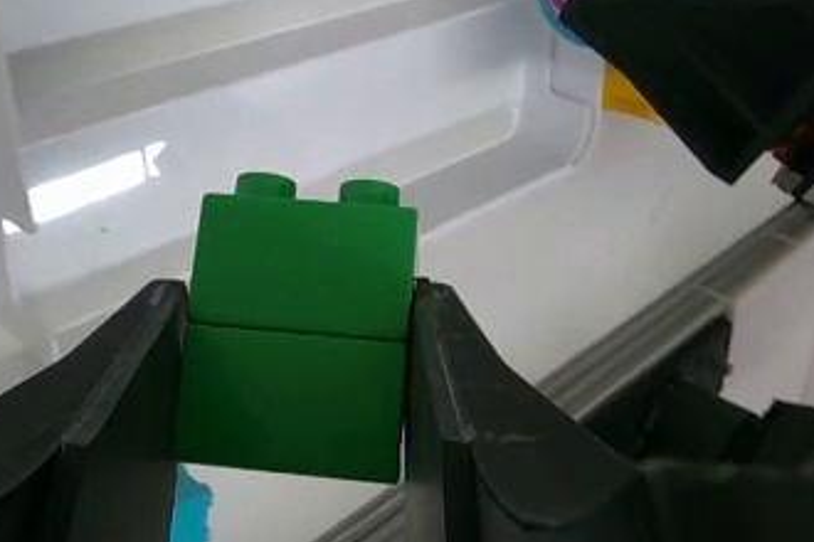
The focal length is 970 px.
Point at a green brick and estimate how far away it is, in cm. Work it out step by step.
Pixel: (272, 397)
Opposite edges: (285, 471), (298, 336)
Apparent size = √((298 − 285)² + (471 − 336)²) = 136 px
Actual size ≈ 1.9 cm
Distance = focal length × actual size ÷ apparent size = 970 × 1.9 ÷ 136 = 13.6 cm
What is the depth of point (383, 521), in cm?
49.2
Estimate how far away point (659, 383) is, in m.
0.646
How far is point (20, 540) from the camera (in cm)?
7.2
